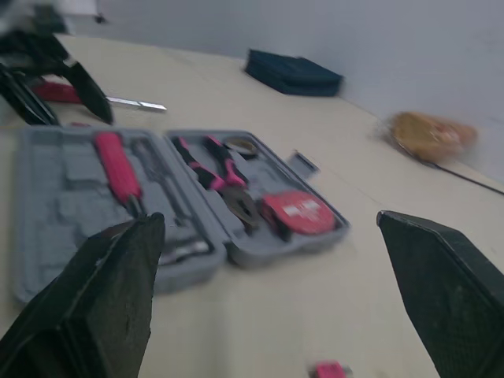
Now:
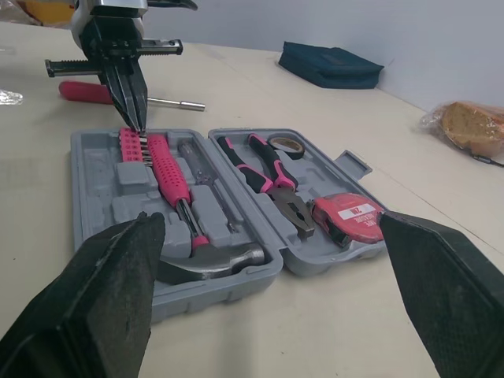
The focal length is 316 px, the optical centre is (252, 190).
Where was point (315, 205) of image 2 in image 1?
[263, 202]
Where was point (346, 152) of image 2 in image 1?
[296, 153]
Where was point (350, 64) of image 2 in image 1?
[311, 72]
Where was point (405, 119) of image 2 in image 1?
[361, 126]
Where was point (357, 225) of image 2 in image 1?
[300, 220]
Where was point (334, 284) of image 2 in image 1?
[276, 275]
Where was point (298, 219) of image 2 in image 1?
[245, 214]
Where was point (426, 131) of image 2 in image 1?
[379, 138]
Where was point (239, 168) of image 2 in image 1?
[191, 167]
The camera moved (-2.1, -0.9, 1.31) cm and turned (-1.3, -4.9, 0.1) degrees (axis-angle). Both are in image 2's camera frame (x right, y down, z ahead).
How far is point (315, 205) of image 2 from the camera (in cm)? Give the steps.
Match in image 1: (263, 202)
Lens distortion: small
Without the rotation = (263, 202) rotated by (1.3, 4.9, -0.1) degrees = (290, 195)
Disparity in x = 290 − 315 = -25 px
Pixels from centre = 290 − 252 = 38 px
Depth = (focal length × move right − pixels from centre × move ahead) ÷ disparity = (316 × (-2.1) − 38 × 1.31) ÷ (-25) = (-663.6 − 49.78) ÷ (-25) = -713.38 ÷ (-25) = 28.5 cm
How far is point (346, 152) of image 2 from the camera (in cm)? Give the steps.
Match in image 1: (296, 153)
Lens distortion: small
Without the rotation = (296, 153) rotated by (1.3, 4.9, -0.1) degrees = (324, 145)
Disparity in x = 324 − 346 = -22 px
Pixels from centre = 324 − 252 = 72 px
Depth = (focal length × move right − pixels from centre × move ahead) ÷ disparity = (316 × (-2.1) − 72 × 1.31) ÷ (-22) = (-663.6 − 94.32) ÷ (-22) = -757.92 ÷ (-22) = 34.5 cm
